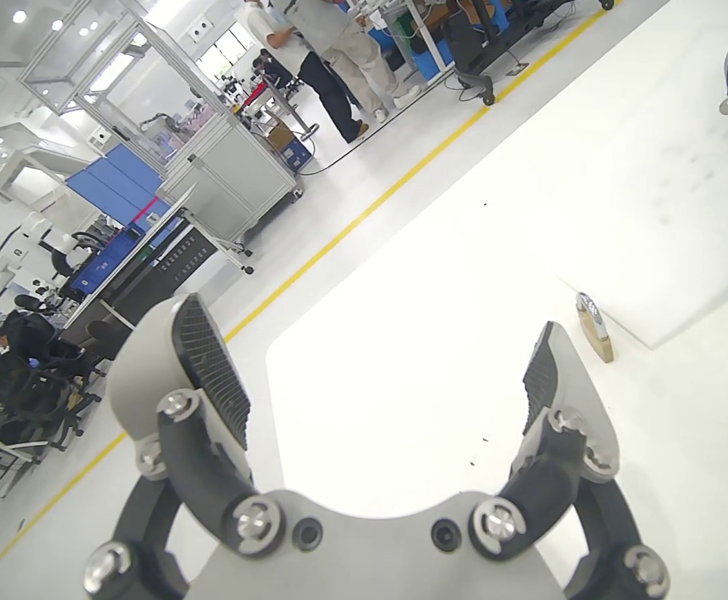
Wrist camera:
Say the depth of the spot at x=470, y=277.
(A) 13cm
(B) 40cm
(C) 27cm
(D) 19cm

B

What's the depth to the spot at x=204, y=15?
(A) 319cm
(B) 463cm
(C) 674cm

B

Is the spot at x=434, y=424 located more distant from the camera compared to the spot at x=307, y=180?
(A) No
(B) Yes

A

Which is the closer of the two, the spot at x=76, y=428 or the spot at x=352, y=386?
(A) the spot at x=76, y=428
(B) the spot at x=352, y=386

B

What's the distance from my viewpoint to the spot at x=253, y=132?
(A) 621cm
(B) 324cm
(C) 169cm
(D) 88cm

B

Let me check the distance from the spot at x=352, y=386 to the spot at x=253, y=132.
(A) 710cm
(B) 171cm
(C) 349cm
(D) 1446cm

C

What's the as-the-crow-flies distance from the spot at x=434, y=424 to the spot at x=204, y=15?
(A) 297cm
(B) 647cm
(C) 3065cm
(D) 1408cm

B

